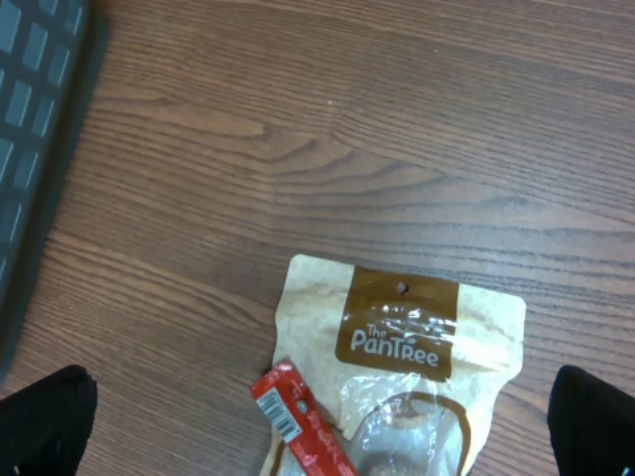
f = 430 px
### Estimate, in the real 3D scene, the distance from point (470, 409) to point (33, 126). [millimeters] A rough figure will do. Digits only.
331

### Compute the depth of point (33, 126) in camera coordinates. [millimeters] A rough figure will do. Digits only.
275

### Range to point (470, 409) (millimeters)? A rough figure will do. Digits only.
265

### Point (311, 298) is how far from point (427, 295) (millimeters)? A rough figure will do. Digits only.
78

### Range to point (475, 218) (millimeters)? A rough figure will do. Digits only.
287

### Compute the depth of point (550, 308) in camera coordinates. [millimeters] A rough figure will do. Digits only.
275

